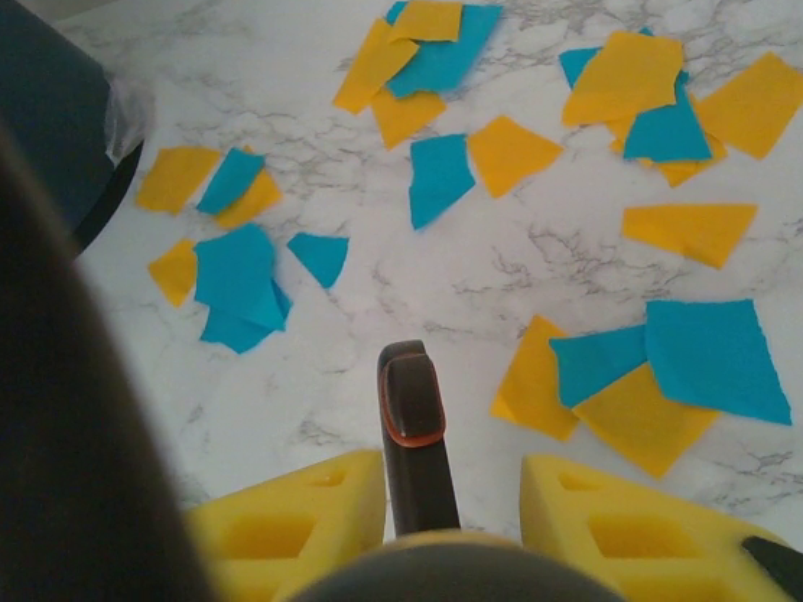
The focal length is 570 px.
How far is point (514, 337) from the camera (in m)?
0.319
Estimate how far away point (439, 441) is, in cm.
15.5
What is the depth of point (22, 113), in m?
0.398
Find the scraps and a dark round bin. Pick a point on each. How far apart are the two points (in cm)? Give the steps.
Scraps: at (436, 176), depth ≈ 37.5 cm
Dark round bin: at (39, 111), depth ≈ 41.0 cm
Gap in the image plane ≈ 29.5 cm
Depth gap = 41.0 − 37.5 = 3.5 cm
Total distance = √(gap in the image plane² + depth gap²) = √(29.5² + 3.5²) = 29.7 cm
